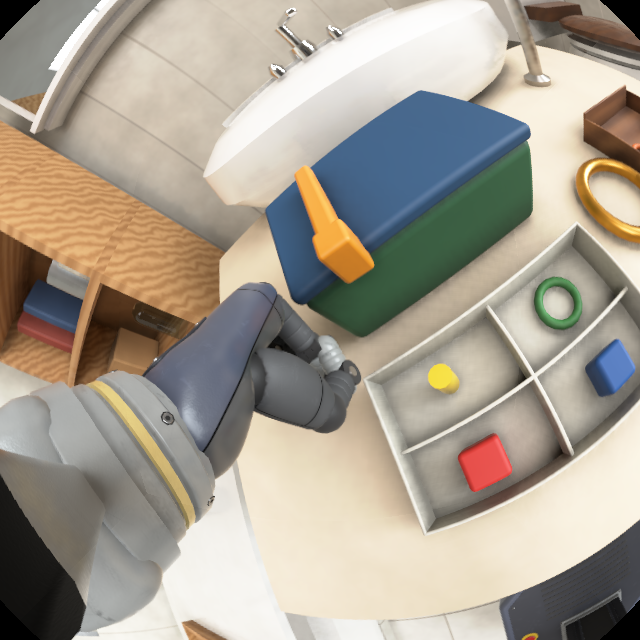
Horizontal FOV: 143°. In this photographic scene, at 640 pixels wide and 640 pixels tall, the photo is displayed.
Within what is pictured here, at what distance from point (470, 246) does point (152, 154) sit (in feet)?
3.45

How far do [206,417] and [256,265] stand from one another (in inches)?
15.17

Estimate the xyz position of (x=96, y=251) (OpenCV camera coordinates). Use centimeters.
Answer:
(-55.3, -16.9, 44.7)

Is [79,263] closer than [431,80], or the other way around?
[431,80]

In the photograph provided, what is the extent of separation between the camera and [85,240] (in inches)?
16.77

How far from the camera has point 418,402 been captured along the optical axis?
186 millimetres

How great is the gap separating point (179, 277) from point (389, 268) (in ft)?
2.25

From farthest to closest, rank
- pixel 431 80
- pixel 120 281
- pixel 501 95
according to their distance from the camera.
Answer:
pixel 120 281 → pixel 501 95 → pixel 431 80

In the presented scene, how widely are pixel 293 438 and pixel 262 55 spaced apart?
1067mm

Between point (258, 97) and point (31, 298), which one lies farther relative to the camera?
point (31, 298)

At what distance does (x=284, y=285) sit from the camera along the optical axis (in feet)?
1.16

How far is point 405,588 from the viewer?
12.2 centimetres

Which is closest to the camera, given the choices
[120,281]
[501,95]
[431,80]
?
[431,80]

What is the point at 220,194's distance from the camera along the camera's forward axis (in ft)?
1.31

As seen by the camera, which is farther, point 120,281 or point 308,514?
point 120,281

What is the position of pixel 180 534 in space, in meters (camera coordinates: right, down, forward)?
(-0.038, 0.059, 0.045)

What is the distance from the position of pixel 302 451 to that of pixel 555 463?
0.746 ft

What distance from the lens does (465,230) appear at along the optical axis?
0.532ft

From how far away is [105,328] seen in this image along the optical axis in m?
0.98

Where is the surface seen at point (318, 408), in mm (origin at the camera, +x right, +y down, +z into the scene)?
(-1, 39, 107)

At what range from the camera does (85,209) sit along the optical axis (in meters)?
0.45

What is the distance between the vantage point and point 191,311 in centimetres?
64.2

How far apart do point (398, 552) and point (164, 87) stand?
47.23 inches
